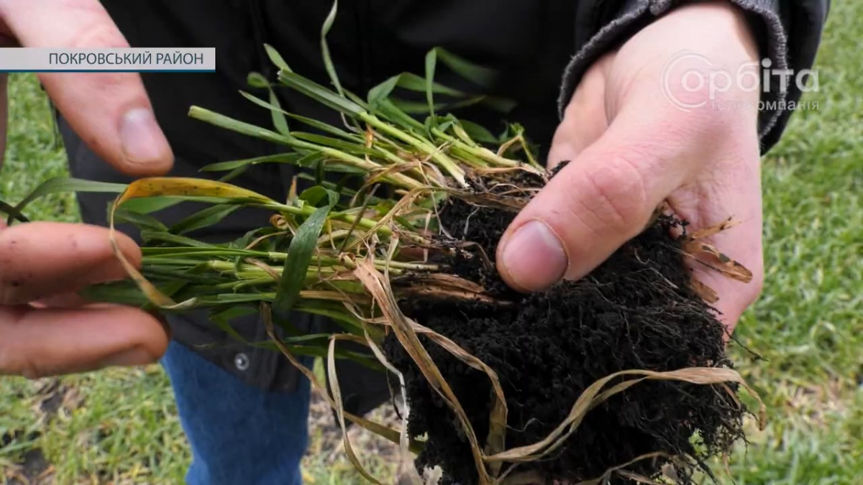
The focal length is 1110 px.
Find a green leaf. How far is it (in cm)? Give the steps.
Position in the image: (301, 257)
Endpoints: (279, 312), (331, 192)
Size in the image = √((331 - 279)² + (312 - 192)²) = 131 px
Real size ≈ 3.7 cm
Distance = focal length × real size / size in the image = 1110 × 3.7 / 131 = 31.4 cm
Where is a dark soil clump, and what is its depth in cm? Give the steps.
Position in the image: (573, 359)
Endpoints: (389, 338), (733, 387)
Size in the image = √((733 - 389)² + (387 - 338)²) = 347 px
Real size ≈ 9.8 cm
Distance = focal length × real size / size in the image = 1110 × 9.8 / 347 = 31.3 cm
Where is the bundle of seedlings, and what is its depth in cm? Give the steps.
Position in the image: (446, 295)
Endpoints: (52, 181), (741, 425)
Size in the image = √((741 - 52)² + (425 - 181)²) = 731 px
Real size ≈ 21.7 cm
Distance = focal length × real size / size in the image = 1110 × 21.7 / 731 = 33.0 cm
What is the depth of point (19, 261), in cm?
31.5
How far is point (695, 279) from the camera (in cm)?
35.0
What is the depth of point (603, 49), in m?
0.387
